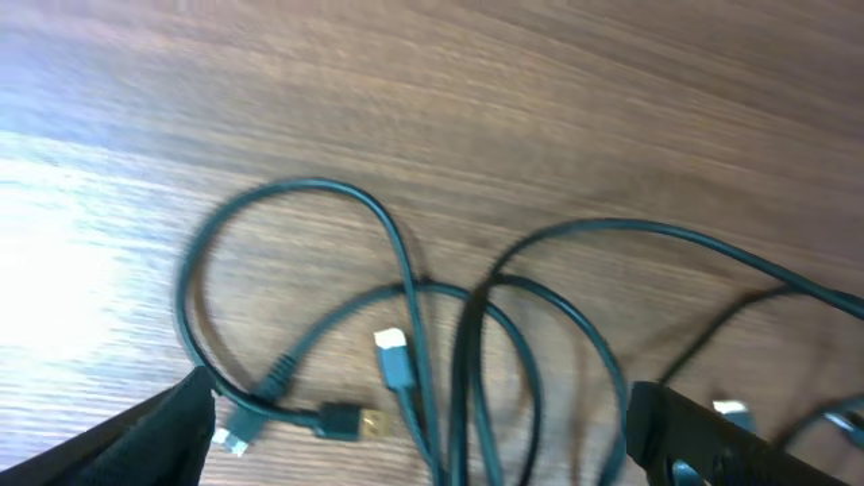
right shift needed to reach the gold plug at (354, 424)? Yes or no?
no
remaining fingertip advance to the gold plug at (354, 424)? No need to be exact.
Approx. 69 millimeters.
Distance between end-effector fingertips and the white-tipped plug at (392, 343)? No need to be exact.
roughly 112 millimeters
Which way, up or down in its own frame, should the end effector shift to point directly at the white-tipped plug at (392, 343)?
Shift down.
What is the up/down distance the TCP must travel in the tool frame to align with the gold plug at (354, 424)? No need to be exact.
Roughly 81 millimeters down.
